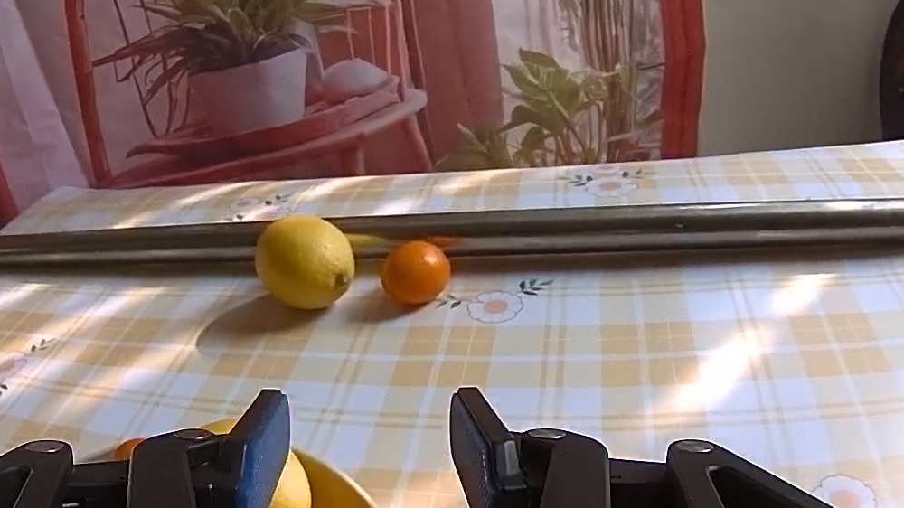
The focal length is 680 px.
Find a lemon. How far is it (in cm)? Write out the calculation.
Position in the image: (306, 255)
Opposite edges: (269, 225), (340, 296)
Apparent size = √((340 − 269)² + (296 − 225)²) = 100 px
Physical size ≈ 6.0 cm
Distance from the camera = focal length × physical size / apparent size = 680 × 6.0 / 100 = 40.8 cm
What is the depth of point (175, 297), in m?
0.455
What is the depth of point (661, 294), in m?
0.355
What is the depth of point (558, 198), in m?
0.480
